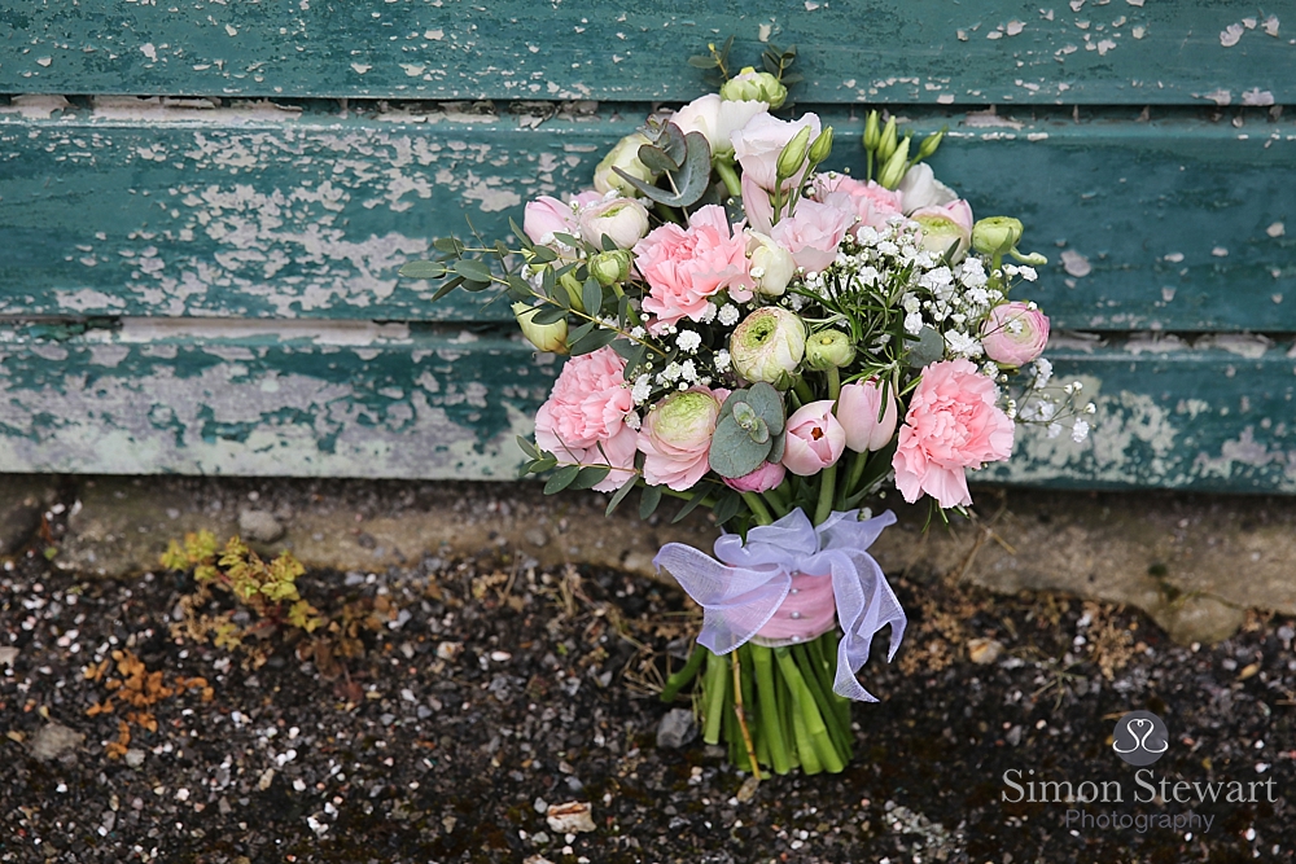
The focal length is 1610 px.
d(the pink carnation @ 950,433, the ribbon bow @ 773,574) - 14.8 centimeters.
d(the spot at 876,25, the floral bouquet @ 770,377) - 26.5 centimeters.
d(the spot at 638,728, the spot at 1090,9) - 50.2 centimeters.
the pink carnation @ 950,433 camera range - 76.0 centimeters.
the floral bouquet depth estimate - 76.2 centimeters.
